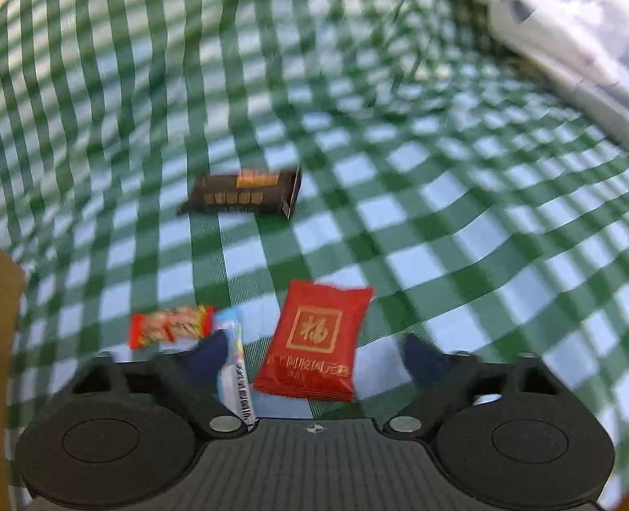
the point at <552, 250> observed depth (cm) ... 18.6
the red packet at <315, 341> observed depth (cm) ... 16.9
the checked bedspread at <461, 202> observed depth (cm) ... 22.8
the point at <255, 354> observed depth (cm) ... 17.2
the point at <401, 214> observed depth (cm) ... 23.2
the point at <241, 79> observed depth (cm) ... 38.7
